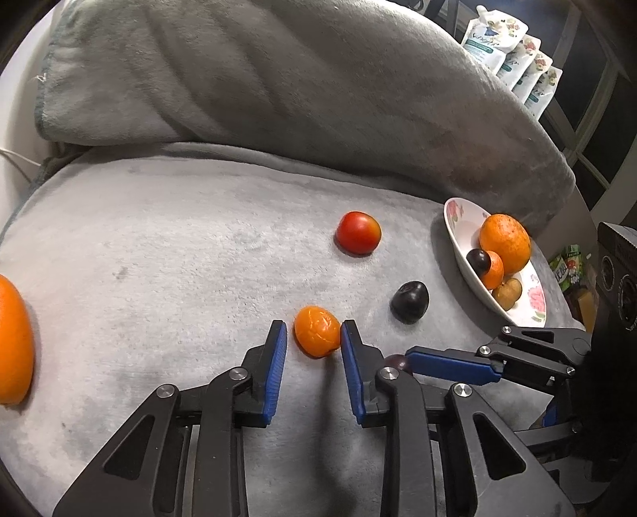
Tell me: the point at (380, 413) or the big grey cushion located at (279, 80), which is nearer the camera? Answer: the point at (380, 413)
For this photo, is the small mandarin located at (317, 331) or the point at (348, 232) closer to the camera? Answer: the small mandarin located at (317, 331)
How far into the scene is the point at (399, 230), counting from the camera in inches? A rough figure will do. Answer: about 9 inches
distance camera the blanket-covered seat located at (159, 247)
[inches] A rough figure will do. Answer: about 5 inches
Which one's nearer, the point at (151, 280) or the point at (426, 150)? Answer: the point at (151, 280)
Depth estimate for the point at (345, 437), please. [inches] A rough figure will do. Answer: about 4 inches
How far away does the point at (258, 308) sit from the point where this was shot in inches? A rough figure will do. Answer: about 5 inches
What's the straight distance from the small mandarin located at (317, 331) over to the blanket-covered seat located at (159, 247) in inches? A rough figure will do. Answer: about 4 inches
